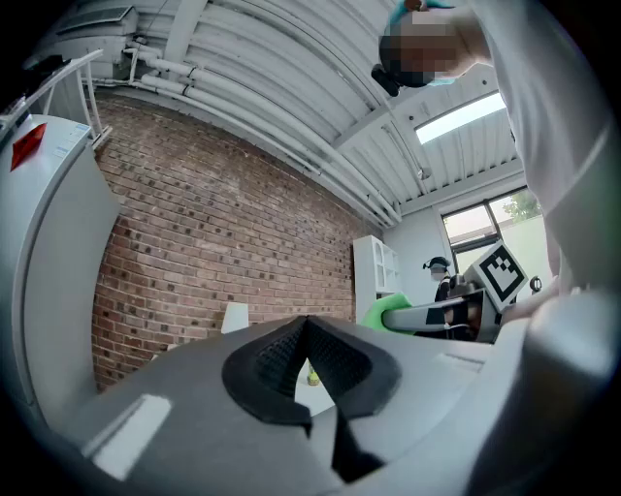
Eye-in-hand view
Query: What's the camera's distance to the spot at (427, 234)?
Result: About 235.7 cm
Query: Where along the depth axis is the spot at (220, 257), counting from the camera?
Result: About 87.8 cm
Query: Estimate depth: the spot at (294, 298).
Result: About 117.3 cm
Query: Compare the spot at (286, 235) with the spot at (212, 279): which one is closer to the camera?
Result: The spot at (212, 279)
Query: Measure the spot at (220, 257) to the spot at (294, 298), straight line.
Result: About 65.9 cm
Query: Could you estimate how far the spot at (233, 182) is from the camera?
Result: About 106.2 cm
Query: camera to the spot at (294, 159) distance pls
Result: About 158.5 cm
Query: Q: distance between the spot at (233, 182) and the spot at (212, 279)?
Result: About 76.9 cm
